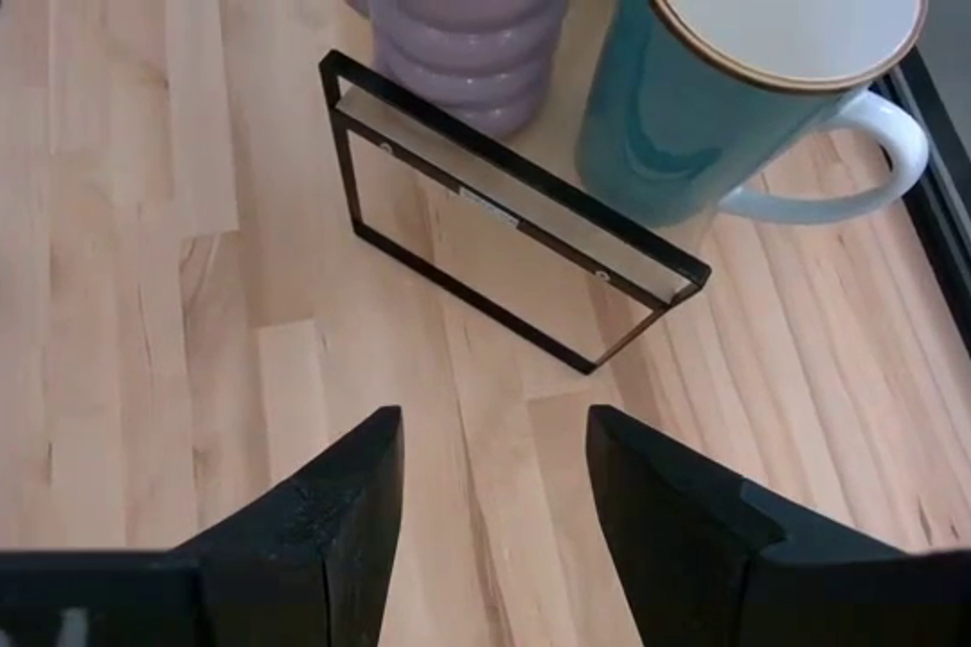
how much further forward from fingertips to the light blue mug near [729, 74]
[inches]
I'd say 4.1 inches.
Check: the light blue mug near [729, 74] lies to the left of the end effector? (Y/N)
N
